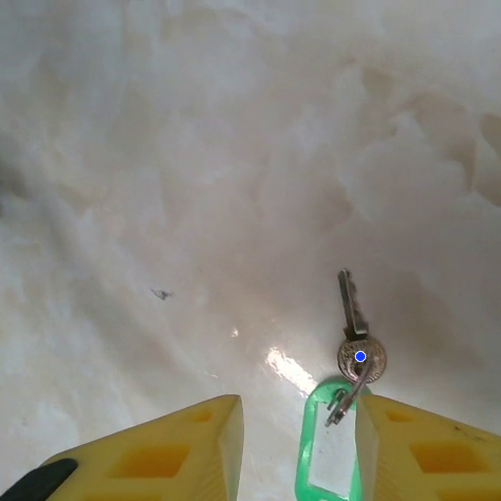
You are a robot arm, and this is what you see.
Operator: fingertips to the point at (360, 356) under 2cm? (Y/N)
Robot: N
